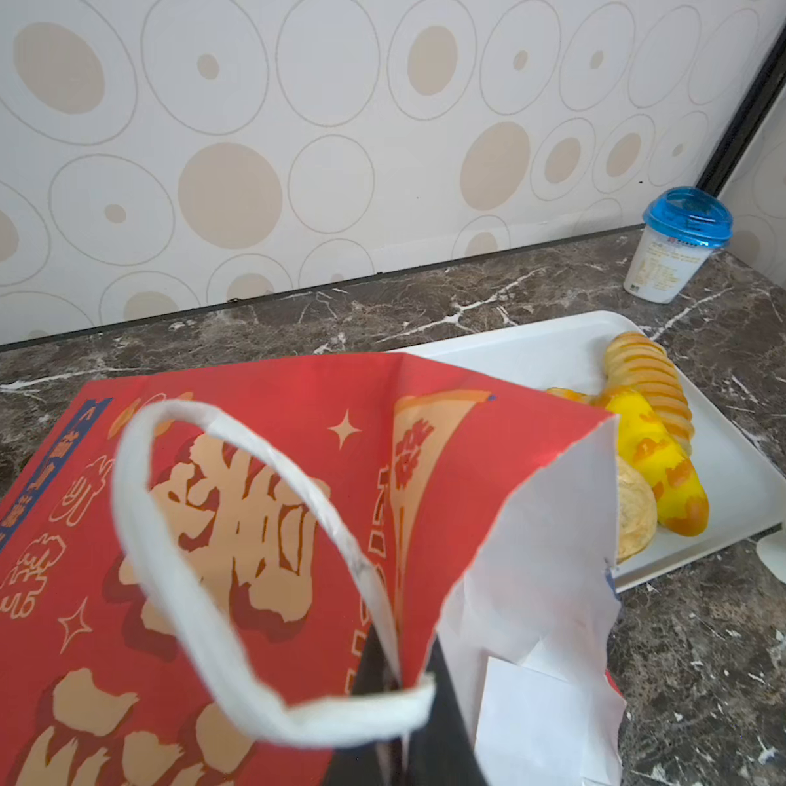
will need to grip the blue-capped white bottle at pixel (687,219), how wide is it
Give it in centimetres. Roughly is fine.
About 9cm, judging by the image.
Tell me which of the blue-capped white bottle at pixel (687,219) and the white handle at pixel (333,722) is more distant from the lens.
That would be the blue-capped white bottle.
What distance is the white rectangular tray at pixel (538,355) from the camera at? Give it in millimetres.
Approximately 493mm.
